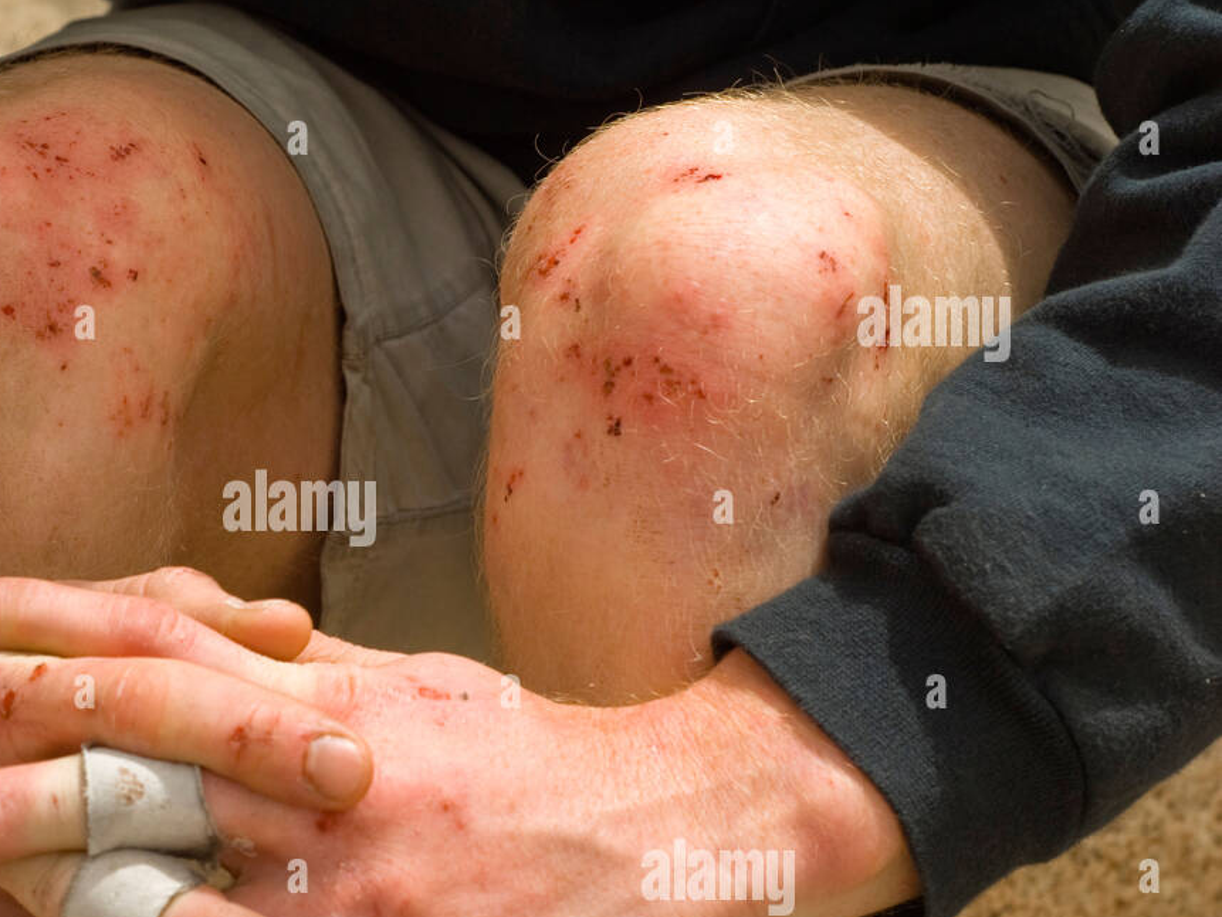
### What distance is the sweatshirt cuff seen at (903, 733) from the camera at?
51.7 cm

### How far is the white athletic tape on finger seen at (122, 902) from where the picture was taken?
52.4 cm

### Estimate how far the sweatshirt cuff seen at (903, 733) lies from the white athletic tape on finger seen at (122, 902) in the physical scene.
15.4 cm

